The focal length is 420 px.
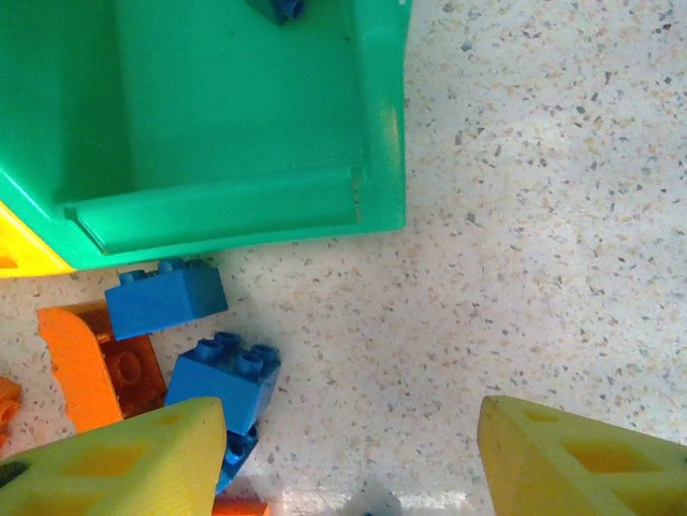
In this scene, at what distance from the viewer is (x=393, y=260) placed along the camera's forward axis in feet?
0.559

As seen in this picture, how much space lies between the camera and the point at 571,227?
0.535 ft

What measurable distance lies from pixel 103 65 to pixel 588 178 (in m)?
0.193

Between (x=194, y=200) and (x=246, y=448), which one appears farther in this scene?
(x=246, y=448)

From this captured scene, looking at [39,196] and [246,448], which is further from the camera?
[246,448]

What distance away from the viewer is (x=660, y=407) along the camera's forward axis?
161 mm

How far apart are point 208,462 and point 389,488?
0.371 ft

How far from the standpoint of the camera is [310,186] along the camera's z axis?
0.433 feet

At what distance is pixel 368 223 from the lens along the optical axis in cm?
13.9

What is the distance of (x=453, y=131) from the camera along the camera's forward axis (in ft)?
0.548

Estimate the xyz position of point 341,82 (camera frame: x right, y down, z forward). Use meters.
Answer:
(-0.001, -0.072, 0.168)

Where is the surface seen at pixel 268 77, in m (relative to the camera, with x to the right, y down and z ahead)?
(-0.031, -0.075, 0.171)

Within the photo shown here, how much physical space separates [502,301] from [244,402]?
0.345 feet

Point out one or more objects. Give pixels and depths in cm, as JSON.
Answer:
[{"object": "blue brick", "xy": [224, 382], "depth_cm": 14.6}]

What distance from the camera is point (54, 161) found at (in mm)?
129

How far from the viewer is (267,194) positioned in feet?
0.438

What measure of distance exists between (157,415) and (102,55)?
14.7cm

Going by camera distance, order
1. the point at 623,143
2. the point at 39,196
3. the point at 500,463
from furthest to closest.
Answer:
the point at 623,143 → the point at 39,196 → the point at 500,463
